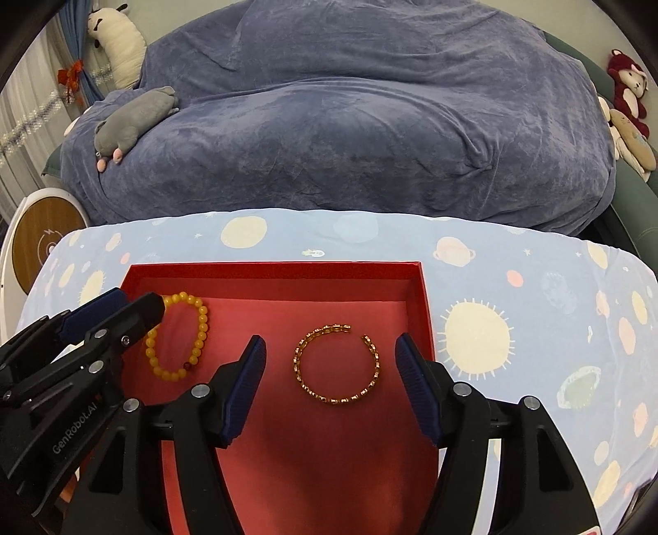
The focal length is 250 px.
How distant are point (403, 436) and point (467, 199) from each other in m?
0.68

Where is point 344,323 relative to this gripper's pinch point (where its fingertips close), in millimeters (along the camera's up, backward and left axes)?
(3, -56, -10)

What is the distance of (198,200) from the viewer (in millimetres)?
707

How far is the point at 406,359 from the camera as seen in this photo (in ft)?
0.31

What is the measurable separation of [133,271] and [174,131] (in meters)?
0.74

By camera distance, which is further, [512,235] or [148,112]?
[148,112]

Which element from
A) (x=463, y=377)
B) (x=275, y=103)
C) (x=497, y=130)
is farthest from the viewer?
(x=275, y=103)

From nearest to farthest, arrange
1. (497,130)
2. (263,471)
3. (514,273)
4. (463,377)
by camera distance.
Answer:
(263,471), (463,377), (514,273), (497,130)

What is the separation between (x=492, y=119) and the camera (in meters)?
0.50

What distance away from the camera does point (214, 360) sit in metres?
0.18

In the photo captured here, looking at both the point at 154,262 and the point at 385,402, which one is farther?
the point at 154,262

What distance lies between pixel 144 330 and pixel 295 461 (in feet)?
0.40

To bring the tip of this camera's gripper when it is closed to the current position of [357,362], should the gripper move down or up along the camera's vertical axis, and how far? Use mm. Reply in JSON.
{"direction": "down", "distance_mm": 22}

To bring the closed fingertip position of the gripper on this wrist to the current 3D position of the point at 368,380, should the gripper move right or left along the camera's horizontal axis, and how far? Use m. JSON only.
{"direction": "right", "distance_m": 0.025}

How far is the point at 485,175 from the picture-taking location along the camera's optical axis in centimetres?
54.7

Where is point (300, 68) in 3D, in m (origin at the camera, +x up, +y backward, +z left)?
(0.773, -0.708, 0.108)

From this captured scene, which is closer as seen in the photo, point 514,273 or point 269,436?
point 269,436

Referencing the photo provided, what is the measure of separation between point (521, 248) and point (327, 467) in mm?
264

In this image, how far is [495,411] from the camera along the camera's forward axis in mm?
63

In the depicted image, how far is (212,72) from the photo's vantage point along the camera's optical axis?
30.65 inches

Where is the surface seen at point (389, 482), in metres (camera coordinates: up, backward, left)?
(-0.128, -0.118, -0.037)

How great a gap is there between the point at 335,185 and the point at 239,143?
0.28 meters

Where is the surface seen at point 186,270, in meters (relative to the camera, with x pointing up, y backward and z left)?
(0.005, -0.177, 0.112)

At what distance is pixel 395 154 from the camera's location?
56.1 cm

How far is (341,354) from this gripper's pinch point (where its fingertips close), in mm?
47

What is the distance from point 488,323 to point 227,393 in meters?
0.19

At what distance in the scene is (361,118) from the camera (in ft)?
1.75
